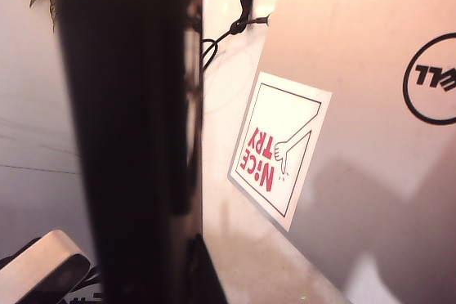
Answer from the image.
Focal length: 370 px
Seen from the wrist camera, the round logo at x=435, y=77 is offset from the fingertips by 0.104m to the right.
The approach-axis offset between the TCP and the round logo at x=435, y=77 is 0.083m.
